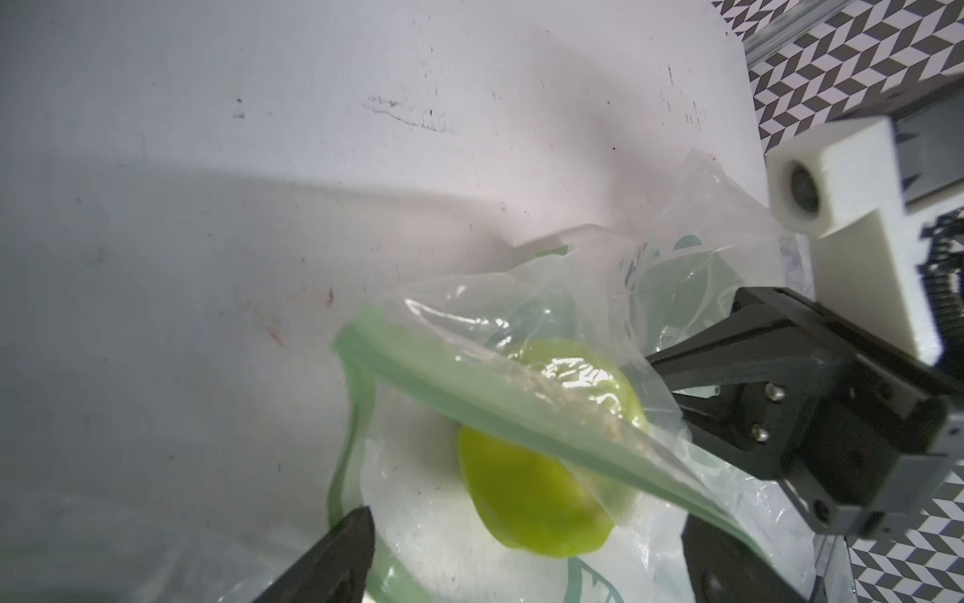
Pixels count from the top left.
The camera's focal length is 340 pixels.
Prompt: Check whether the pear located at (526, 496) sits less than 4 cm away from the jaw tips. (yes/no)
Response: Yes

